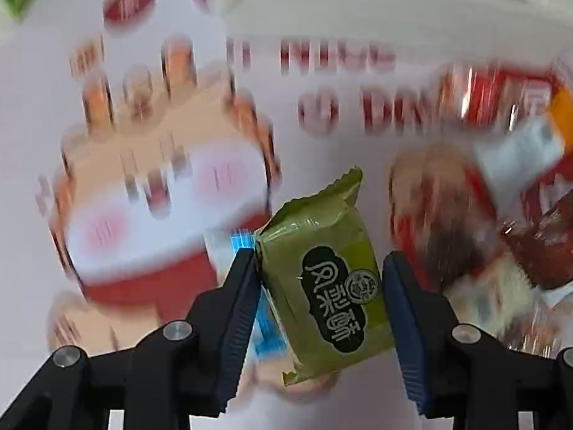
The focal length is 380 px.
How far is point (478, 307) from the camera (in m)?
0.197
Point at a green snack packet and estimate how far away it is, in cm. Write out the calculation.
Location: (317, 252)
Edge pixels: (265, 287), (376, 264)
Span in pixels = √((376 - 265)² + (287 - 264)²) = 113 px
Actual span ≈ 3.5 cm
Depth = focal length · actual span / span in pixels = 380 · 3.5 / 113 = 11.8 cm
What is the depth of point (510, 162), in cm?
24.3
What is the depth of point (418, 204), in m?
0.253
